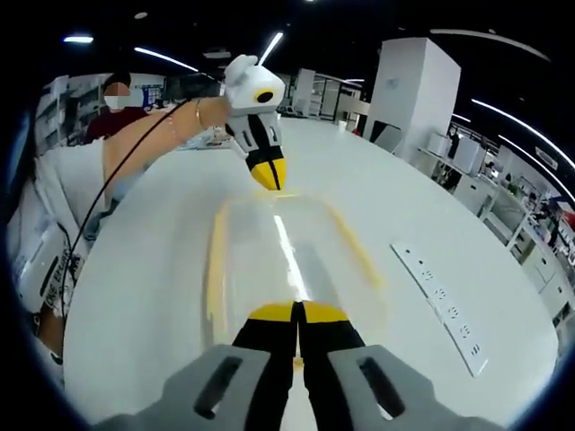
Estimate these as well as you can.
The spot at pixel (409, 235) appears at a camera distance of 34.9 centimeters.
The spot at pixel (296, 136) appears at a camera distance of 92.7 centimeters.
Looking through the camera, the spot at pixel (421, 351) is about 15.3 centimeters away.
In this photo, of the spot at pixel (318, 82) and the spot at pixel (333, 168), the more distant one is the spot at pixel (318, 82).
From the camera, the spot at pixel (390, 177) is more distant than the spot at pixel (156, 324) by 48.9 centimeters.
